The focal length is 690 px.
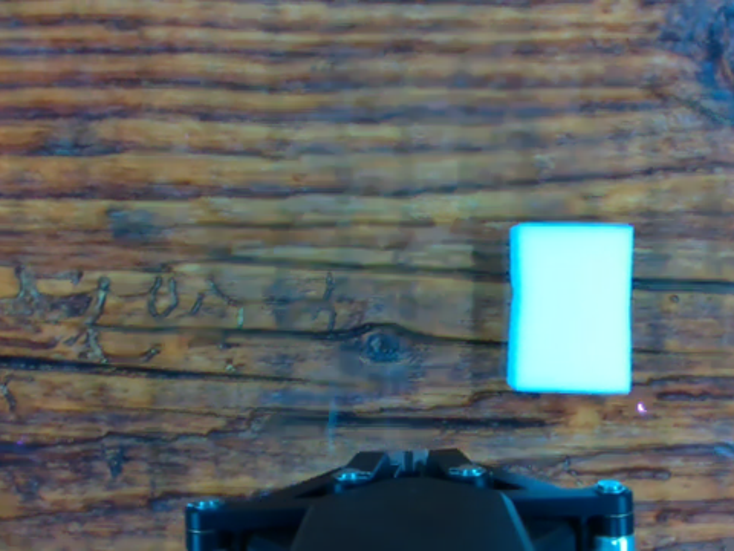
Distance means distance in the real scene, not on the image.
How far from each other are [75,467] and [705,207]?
0.434 m

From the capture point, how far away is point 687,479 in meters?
0.435

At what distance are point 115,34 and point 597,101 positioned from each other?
1.011 feet

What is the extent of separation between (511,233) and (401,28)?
0.489ft

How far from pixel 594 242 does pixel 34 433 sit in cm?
36.5

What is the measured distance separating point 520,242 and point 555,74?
0.380 ft

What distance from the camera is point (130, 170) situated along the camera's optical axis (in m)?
0.447

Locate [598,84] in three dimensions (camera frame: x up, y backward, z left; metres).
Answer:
(0.123, -0.441, -0.150)

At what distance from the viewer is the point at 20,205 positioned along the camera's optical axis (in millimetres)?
448

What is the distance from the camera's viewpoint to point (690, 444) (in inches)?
17.14

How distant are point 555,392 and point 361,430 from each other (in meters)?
0.127

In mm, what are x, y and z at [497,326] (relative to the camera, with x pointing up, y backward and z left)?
(-33, -440, -84)

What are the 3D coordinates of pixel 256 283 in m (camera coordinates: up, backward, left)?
(-0.005, -0.444, 0.070)

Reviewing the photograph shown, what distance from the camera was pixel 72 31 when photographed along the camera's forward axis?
44.9 cm

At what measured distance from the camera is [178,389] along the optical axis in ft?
1.454

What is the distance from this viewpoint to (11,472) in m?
0.445

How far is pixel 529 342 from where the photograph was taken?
412mm

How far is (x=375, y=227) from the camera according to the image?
17.44 inches
